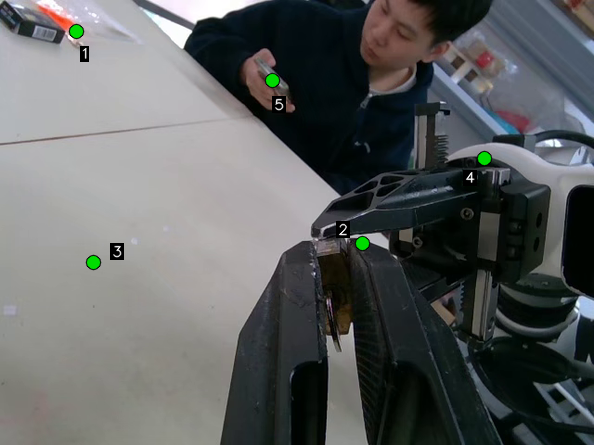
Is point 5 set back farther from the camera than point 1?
Yes
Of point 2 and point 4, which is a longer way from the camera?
Point 4
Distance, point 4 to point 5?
0.547 m
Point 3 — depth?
0.212 m
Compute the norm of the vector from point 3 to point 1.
0.335 m
